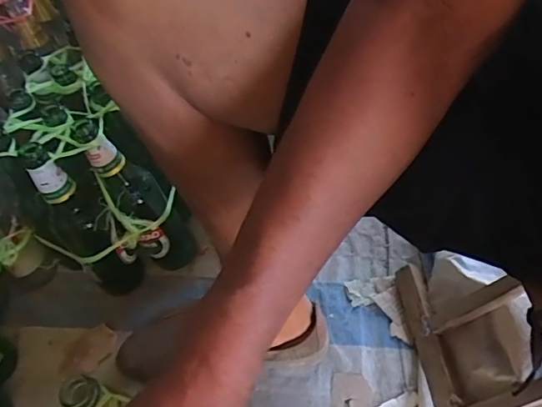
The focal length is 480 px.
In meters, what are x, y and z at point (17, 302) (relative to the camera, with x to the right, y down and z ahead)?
(-0.380, 0.148, 0.717)

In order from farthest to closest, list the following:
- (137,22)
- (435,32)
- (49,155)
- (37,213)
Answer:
(37,213) → (49,155) → (137,22) → (435,32)

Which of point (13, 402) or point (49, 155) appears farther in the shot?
point (13, 402)

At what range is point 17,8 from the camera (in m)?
0.727

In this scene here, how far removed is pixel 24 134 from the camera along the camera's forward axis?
1.889 ft

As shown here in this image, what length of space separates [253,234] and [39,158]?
0.357 meters

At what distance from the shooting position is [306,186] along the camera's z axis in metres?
0.268

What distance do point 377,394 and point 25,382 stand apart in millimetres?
473

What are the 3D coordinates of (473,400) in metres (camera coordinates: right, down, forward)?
(0.242, 0.236, 0.572)

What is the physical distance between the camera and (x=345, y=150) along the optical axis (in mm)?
267

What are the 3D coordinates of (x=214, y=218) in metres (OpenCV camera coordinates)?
(-0.053, 0.014, 0.453)

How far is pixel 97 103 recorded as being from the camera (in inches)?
22.94

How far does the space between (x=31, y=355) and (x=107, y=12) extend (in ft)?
1.796

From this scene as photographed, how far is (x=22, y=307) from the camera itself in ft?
2.345

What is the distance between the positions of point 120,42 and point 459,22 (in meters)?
0.216

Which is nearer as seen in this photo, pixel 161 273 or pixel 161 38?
pixel 161 38

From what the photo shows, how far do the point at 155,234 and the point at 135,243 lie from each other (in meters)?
0.030

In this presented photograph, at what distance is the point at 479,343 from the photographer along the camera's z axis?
0.595 meters

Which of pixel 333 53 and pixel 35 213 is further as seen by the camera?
pixel 35 213

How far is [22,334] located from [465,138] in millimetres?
655

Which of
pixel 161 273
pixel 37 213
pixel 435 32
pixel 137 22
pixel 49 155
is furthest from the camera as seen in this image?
pixel 161 273

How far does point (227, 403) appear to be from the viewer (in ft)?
0.853

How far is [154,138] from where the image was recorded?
38.9 centimetres
